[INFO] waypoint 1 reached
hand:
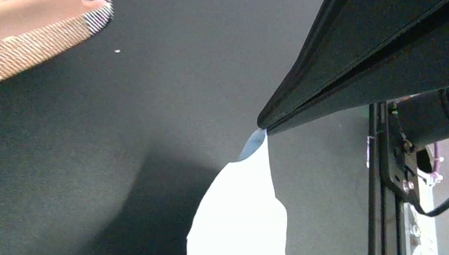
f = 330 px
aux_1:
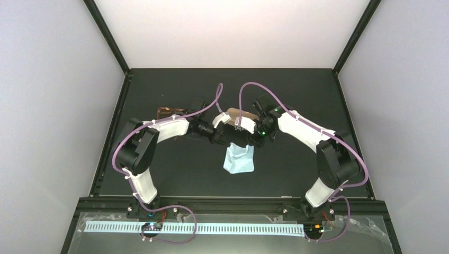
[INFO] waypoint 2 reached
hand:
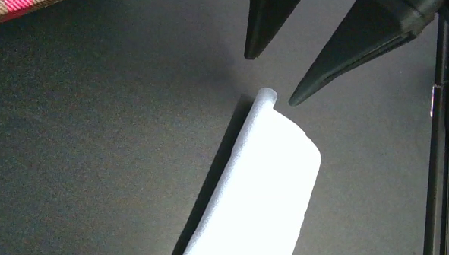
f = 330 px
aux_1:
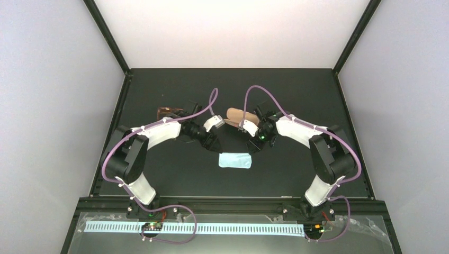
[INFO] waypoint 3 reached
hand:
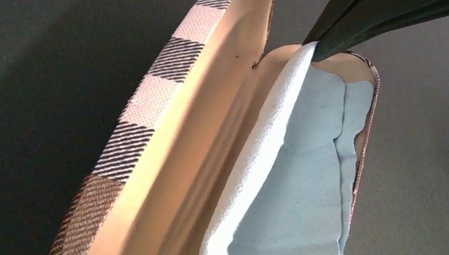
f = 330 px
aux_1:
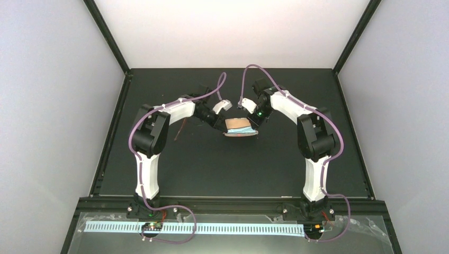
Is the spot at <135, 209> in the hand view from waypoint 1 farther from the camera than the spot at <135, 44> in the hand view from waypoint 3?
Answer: yes
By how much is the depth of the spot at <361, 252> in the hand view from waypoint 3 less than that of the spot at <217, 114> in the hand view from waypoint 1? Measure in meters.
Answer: 0.032 m
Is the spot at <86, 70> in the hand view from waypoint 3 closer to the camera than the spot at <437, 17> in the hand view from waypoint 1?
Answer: no
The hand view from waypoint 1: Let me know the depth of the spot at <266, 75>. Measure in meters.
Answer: 0.293 m
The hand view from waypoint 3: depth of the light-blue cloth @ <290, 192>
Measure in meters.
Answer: 0.135 m
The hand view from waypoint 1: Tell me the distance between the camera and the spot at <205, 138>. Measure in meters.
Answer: 0.221 m
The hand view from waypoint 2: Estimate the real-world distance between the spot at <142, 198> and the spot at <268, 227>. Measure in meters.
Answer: 0.076 m
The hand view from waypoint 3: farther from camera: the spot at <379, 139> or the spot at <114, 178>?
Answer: the spot at <379, 139>
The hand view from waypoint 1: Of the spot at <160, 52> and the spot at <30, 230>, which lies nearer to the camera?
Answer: the spot at <30, 230>
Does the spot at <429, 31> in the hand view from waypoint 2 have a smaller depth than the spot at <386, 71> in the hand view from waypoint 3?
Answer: no
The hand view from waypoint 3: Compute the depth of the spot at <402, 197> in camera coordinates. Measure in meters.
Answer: 0.245 m
